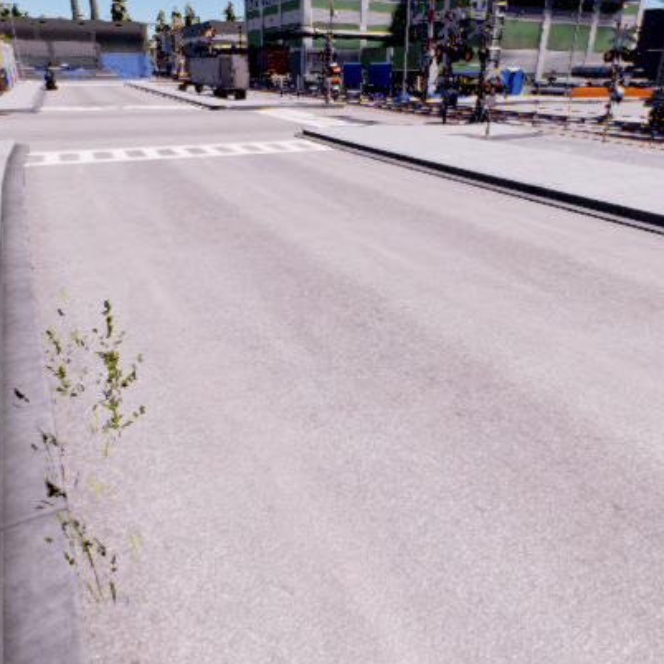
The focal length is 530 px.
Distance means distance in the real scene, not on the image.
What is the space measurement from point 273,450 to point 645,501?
110 inches

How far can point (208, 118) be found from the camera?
31.0m

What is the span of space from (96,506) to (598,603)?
330 centimetres

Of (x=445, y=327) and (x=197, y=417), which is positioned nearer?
(x=197, y=417)

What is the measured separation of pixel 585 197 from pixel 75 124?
83.3 feet

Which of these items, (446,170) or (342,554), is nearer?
(342,554)

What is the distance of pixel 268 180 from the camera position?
14208 mm

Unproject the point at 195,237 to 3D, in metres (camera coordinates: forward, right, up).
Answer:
(9.53, -2.48, 1.75)

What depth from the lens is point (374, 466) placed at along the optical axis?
421 centimetres

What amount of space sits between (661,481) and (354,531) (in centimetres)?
241

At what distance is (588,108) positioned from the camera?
145ft

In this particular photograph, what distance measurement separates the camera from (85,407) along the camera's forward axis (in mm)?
4860

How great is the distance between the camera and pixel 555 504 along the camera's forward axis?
3883 mm

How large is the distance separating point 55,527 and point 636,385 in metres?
5.20

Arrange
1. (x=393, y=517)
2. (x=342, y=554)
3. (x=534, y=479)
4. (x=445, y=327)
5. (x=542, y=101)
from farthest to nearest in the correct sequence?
1. (x=542, y=101)
2. (x=445, y=327)
3. (x=534, y=479)
4. (x=393, y=517)
5. (x=342, y=554)

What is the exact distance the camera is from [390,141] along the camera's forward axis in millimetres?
20128

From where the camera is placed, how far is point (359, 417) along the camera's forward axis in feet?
15.7

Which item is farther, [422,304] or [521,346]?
[422,304]

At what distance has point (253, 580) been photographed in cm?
331

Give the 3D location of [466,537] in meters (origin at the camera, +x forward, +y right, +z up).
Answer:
(3.61, 0.89, -1.36)

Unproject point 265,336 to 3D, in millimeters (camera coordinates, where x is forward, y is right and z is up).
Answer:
(6130, -777, -30)

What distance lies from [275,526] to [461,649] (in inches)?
53.6

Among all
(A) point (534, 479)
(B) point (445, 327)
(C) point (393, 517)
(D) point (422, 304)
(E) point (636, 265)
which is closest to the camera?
(C) point (393, 517)
